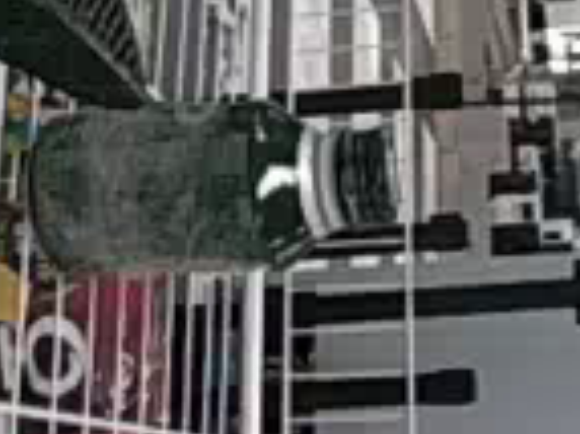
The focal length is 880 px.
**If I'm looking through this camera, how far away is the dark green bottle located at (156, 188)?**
Close to 0.336 m.

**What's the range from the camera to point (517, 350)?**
Around 2.137 m.

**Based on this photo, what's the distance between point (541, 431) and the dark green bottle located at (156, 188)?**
Approximately 1.909 m.

